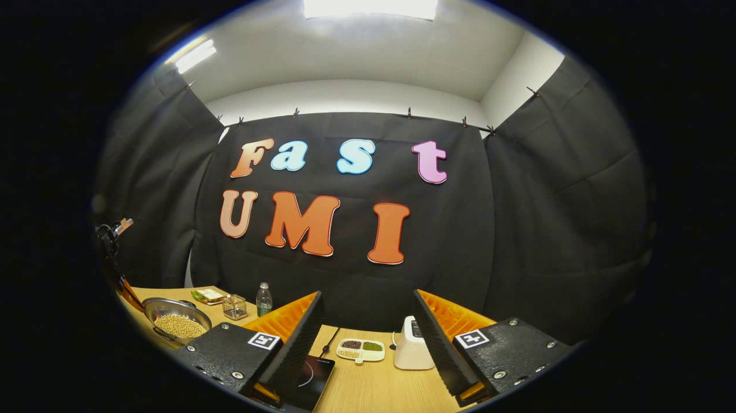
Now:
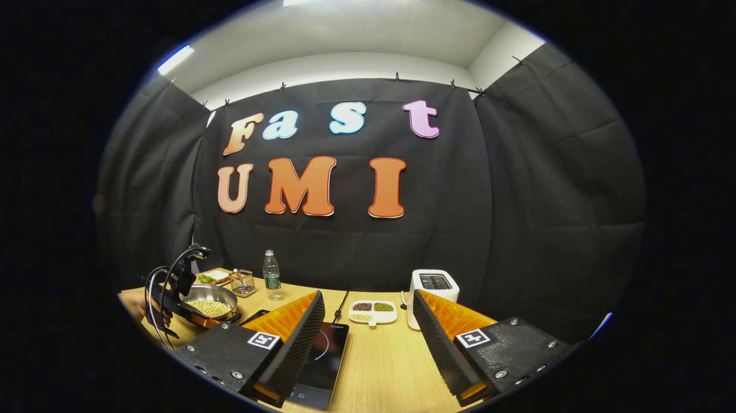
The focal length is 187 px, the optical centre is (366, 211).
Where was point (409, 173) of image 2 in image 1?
[412, 220]
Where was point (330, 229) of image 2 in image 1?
[327, 268]
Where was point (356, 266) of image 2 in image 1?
[350, 306]
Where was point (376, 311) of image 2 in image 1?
[364, 350]
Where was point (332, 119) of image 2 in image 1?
[340, 156]
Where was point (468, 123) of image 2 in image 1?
[477, 166]
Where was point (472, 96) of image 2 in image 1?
[482, 135]
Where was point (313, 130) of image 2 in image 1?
[320, 166]
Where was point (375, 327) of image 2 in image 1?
[361, 364]
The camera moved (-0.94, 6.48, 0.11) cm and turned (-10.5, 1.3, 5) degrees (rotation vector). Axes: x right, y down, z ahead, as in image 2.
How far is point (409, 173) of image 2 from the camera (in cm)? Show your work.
Same point in image 1: (412, 220)
Lens distortion: small
With the camera's turn undone = (412, 220) rotated by (10.5, -1.3, -5) degrees = (407, 182)
Parallax in y = 182 − 173 = 9 px, too small to triangulate
Depth ≈ 75.0 cm
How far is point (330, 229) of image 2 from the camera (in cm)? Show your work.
Same point in image 1: (327, 268)
Lens distortion: too large to triangulate
Depth ≈ 76.3 cm
